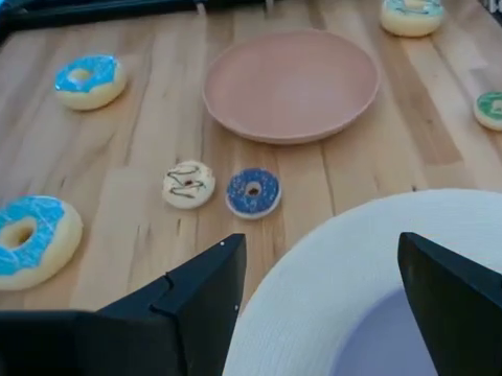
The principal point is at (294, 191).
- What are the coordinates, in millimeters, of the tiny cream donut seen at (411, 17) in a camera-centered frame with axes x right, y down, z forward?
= (148, -222, 426)
